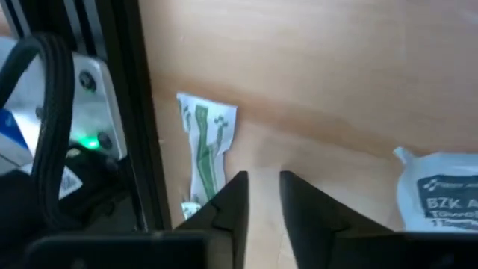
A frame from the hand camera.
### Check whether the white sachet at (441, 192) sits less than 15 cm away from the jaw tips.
Yep

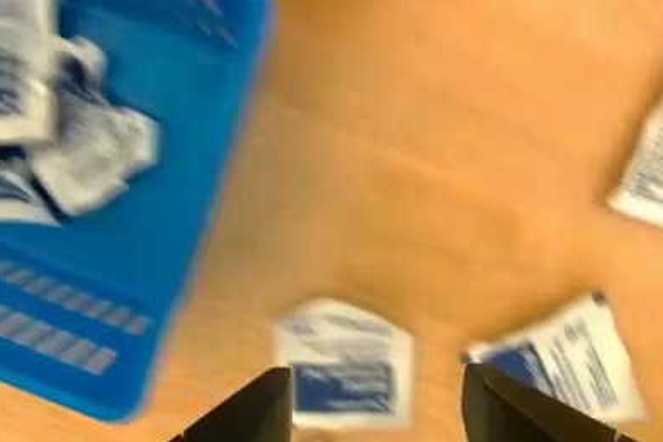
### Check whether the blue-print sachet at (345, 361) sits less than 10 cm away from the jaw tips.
Yep

